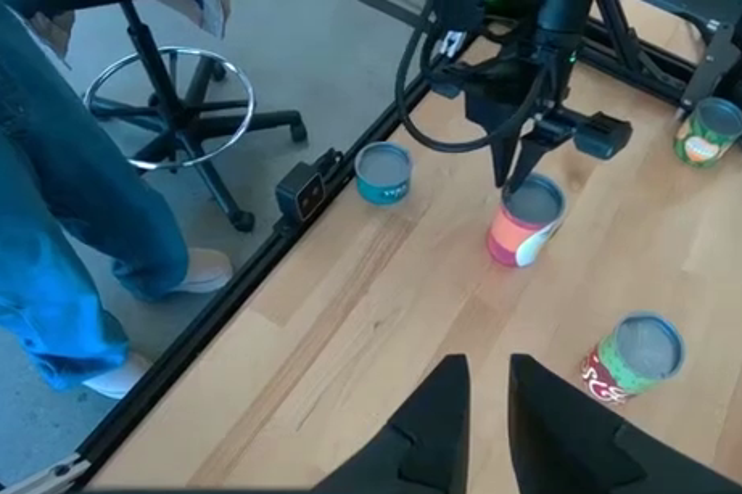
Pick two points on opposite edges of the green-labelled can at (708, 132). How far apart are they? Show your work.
Actual span ~ 6.3 cm
Opposite edges: (689, 115), (727, 150)
Span in pixels = sqrt((727 - 689)**2 + (150 - 115)**2) = 52 px
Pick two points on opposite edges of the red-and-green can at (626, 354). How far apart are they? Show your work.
Actual span ~ 5.6 cm
Opposite edges: (608, 336), (656, 384)
Span in pixels = sqrt((656 - 608)**2 + (384 - 336)**2) = 68 px
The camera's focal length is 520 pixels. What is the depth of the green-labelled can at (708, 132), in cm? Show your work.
Distance from the camera = focal length * actual span / span in pixels = 520 * 6.3 / 52 = 63.0 cm
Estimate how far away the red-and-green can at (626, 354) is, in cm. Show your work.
Distance from the camera = focal length * actual span / span in pixels = 520 * 5.6 / 68 = 42.8 cm
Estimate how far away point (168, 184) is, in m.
1.553
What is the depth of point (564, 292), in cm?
56.7
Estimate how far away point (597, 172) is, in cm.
64.8
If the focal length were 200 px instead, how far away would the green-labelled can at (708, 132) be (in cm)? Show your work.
Distance from the camera = focal length * actual span / span in pixels = 200 * 6.3 / 52 = 24.2 cm
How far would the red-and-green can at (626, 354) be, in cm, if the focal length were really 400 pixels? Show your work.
Distance from the camera = focal length * actual span / span in pixels = 400 * 5.6 / 68 = 32.9 cm
